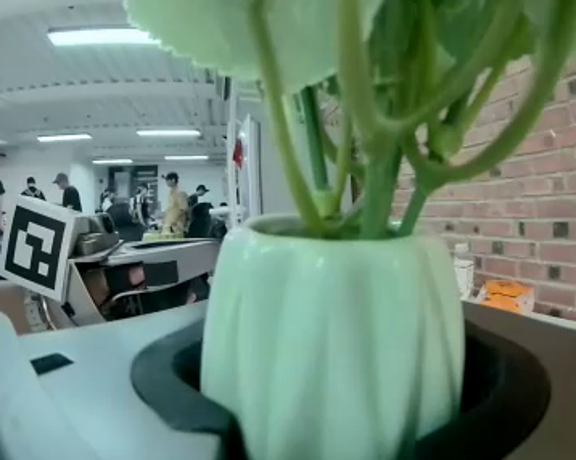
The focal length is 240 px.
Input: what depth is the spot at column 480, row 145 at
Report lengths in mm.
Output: Close to 559 mm.
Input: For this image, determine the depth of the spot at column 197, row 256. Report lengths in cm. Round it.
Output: Close to 22 cm.
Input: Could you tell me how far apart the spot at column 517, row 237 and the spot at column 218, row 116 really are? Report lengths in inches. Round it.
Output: Just about 173 in.
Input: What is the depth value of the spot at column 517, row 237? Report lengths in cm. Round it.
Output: It's about 50 cm away.
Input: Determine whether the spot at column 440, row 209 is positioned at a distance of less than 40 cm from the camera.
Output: No.
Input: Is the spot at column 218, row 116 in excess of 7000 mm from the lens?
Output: No.
